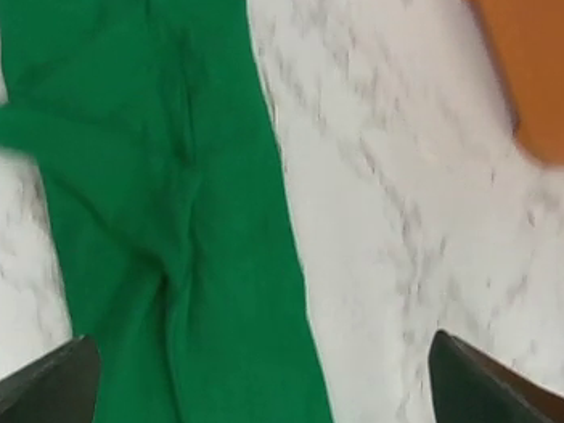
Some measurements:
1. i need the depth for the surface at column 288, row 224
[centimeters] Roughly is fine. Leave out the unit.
48
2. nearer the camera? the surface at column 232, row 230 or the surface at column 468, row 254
surface at column 232, row 230
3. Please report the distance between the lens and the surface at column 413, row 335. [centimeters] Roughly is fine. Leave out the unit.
51
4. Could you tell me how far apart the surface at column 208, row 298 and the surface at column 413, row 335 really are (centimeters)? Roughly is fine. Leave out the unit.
18
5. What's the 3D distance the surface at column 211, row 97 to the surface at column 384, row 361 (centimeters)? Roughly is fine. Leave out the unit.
24
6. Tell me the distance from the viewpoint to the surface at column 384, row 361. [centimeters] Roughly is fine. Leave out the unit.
50
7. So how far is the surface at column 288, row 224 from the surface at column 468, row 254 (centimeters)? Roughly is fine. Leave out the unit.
17
